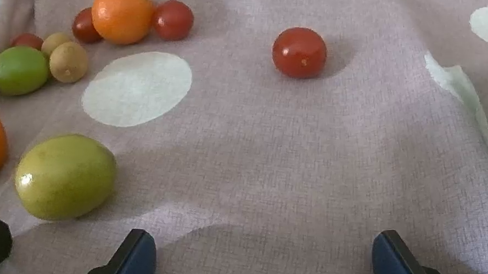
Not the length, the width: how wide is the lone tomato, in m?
around 0.030m

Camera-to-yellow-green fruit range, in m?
around 0.106m

